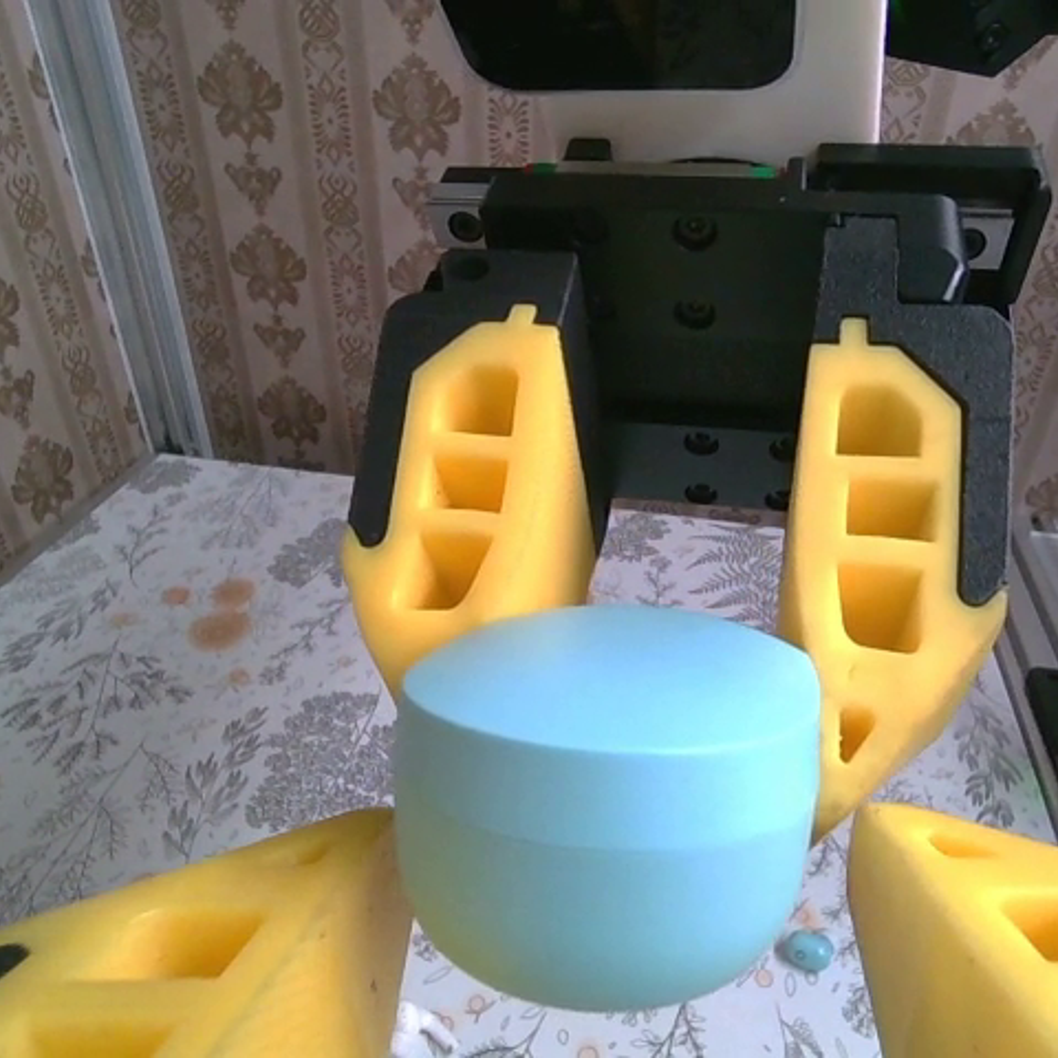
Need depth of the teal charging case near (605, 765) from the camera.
Approx. 63 mm

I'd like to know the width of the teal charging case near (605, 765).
Approx. 36 mm

